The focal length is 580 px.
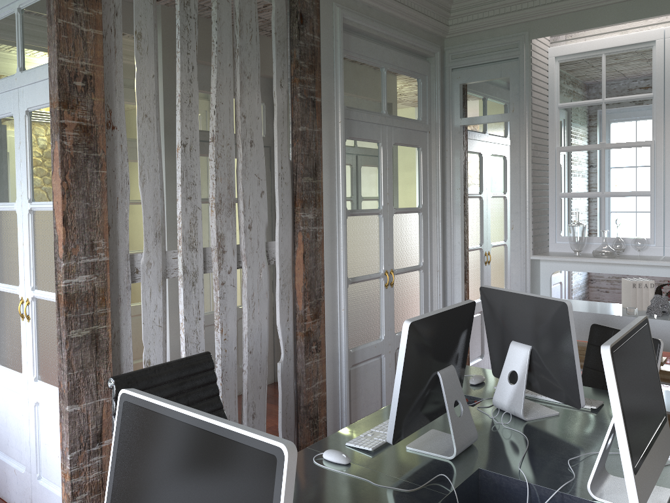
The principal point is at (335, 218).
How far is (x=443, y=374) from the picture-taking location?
1983mm

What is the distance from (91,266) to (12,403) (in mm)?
1454

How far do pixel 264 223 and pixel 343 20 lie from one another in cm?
130

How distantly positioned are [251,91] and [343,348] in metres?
1.52

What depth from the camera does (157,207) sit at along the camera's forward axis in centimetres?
243

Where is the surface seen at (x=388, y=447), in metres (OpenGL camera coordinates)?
(0.19, -0.80, -2.03)

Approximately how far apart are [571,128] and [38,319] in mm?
3554

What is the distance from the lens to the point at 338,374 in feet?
10.9

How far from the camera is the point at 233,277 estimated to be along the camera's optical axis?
109 inches

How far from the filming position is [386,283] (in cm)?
378

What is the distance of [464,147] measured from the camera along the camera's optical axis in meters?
4.41

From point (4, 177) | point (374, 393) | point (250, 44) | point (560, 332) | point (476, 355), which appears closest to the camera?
point (560, 332)

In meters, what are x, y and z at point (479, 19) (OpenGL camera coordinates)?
(1.01, 1.39, -4.04)

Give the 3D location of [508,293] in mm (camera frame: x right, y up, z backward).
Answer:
(713, -305, -2387)

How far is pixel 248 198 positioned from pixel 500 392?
4.73ft

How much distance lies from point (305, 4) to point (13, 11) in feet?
4.82

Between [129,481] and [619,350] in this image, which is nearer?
[129,481]

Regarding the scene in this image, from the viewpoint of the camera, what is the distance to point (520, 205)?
3.96 m

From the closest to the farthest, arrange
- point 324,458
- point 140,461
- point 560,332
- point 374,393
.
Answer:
1. point 140,461
2. point 324,458
3. point 560,332
4. point 374,393

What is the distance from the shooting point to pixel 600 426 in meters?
2.18

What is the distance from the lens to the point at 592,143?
401 centimetres

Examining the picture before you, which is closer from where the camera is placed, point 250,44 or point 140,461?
point 140,461

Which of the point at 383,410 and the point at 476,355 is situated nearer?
the point at 383,410
